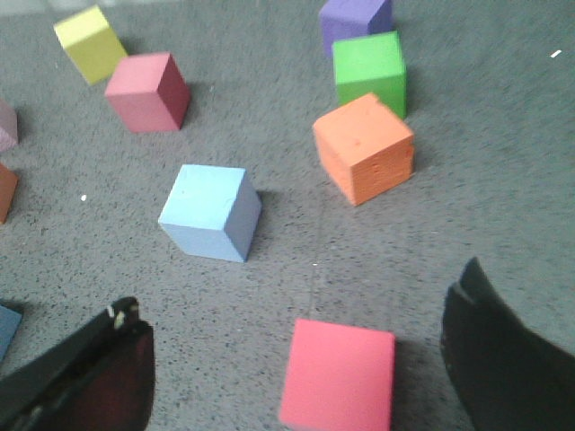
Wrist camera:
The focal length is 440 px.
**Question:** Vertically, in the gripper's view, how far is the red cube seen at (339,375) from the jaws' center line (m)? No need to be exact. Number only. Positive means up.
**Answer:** -0.12

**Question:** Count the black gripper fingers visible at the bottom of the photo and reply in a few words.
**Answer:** Two black fingers.

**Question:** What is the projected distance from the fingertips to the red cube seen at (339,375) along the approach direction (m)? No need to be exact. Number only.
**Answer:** 0.11

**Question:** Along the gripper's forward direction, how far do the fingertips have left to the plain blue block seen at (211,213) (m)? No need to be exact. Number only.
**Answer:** 0.23

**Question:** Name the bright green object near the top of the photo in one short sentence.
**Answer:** It is a green cube-shaped block.

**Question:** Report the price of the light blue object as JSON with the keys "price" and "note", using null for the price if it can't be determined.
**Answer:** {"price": null, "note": "The price can't be told from the photo."}

